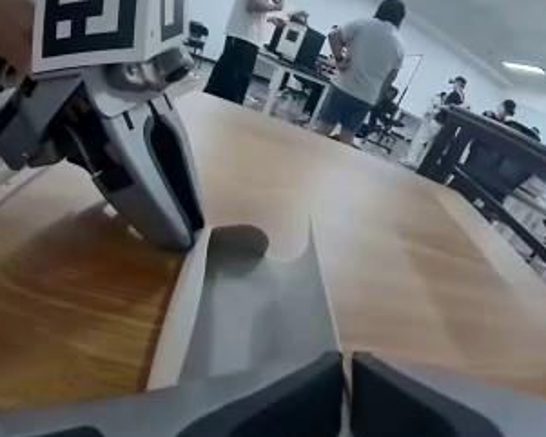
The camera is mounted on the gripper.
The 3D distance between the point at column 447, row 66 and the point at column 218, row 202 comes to 254 inches.
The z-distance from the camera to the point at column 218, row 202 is 12 inches.
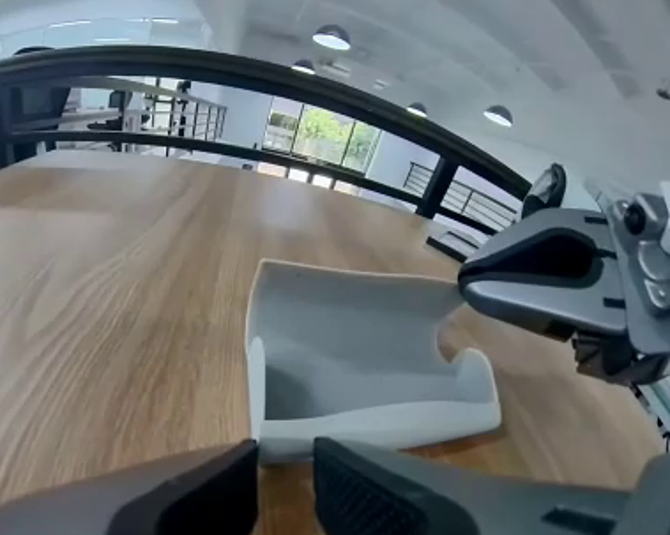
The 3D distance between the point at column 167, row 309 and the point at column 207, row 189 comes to 12 inches.
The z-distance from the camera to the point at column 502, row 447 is 6 inches.
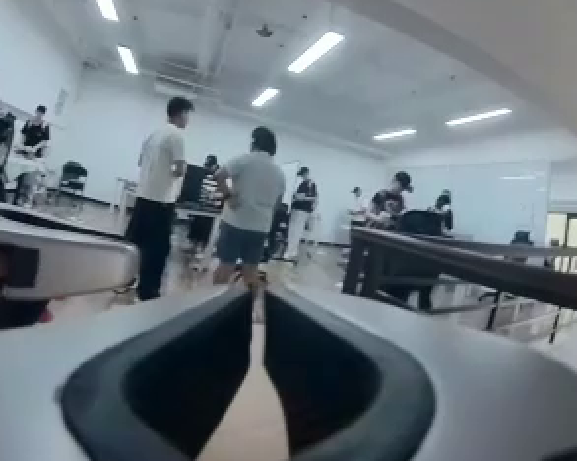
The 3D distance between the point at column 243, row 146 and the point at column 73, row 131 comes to 126 inches.
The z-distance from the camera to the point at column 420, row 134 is 219 inches.
